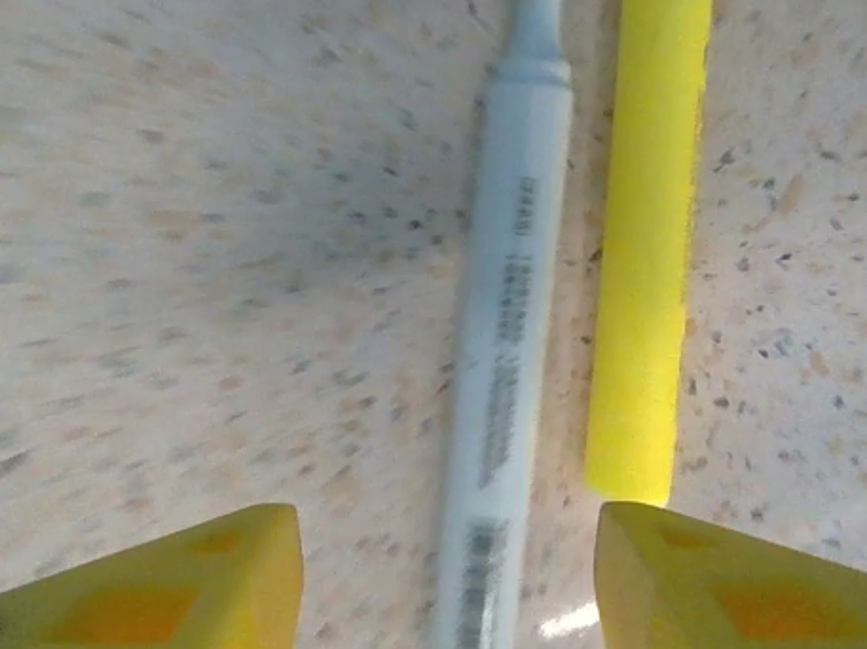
**Moving a pointer leftward across the image, is the grey pen barrel seen at 501,391 reached after the yellow highlighter barrel seen at 653,221?**
yes

**Which side of the frame, left or right, would you cut away to lose the yellow highlighter barrel seen at 653,221 while keeping the grey pen barrel seen at 501,391?**
right

